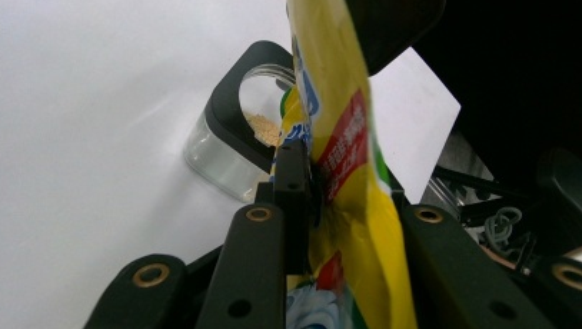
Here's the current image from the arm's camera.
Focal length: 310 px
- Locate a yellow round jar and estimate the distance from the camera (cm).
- This photo doesn't show any yellow round jar.
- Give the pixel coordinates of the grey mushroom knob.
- I don't see any grey mushroom knob in this image.
- Estimate the true distance between the open jar seen at <236, 145> and the spot at pixel <444, 112>.
- They're about 34.5 cm apart.
- Depth of the spot at pixel <449, 75> from the viewer?
- Approximately 114.6 cm.
- What's the depth to the spot at pixel <268, 55>?
- The camera is 19.2 cm from the spot at pixel <268, 55>.
